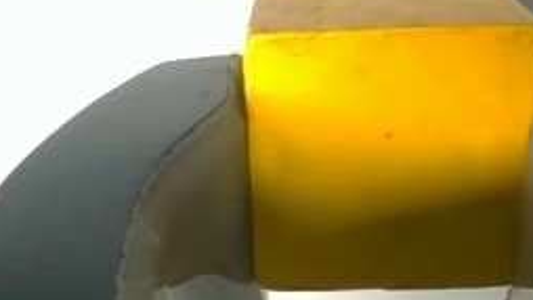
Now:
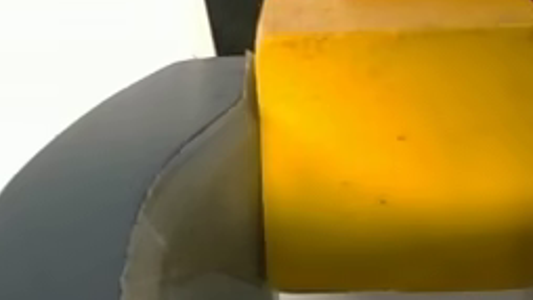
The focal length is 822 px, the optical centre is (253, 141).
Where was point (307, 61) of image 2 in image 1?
moved
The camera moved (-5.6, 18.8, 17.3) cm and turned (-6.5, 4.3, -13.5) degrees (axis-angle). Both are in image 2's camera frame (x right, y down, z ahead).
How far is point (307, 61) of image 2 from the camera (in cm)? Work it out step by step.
Same point in image 1: it moved, so can't triangulate
Depth ~ 10.3 cm
